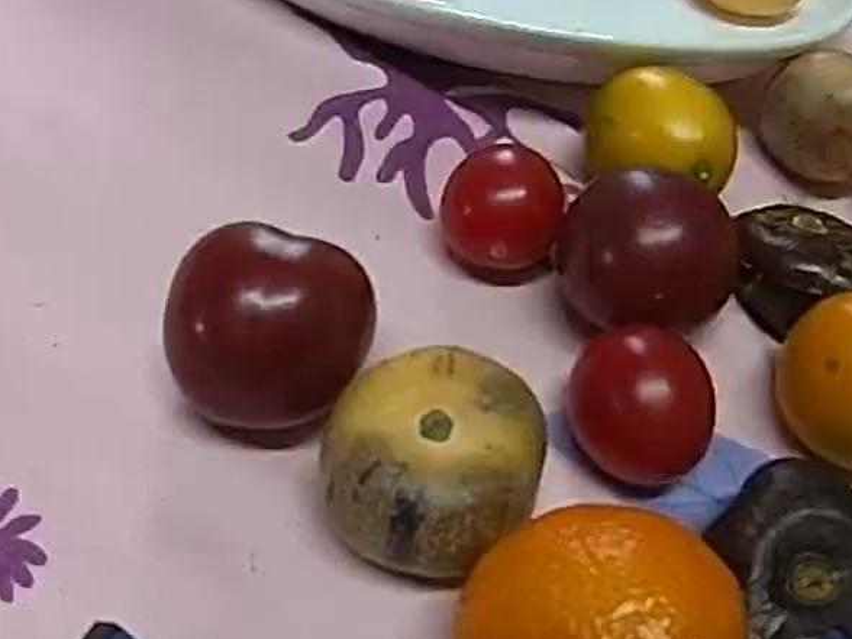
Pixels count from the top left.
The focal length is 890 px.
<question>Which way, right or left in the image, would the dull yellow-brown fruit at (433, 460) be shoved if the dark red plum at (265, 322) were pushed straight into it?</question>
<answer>right</answer>
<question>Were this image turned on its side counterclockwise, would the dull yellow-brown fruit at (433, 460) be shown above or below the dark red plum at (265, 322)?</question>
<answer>above</answer>
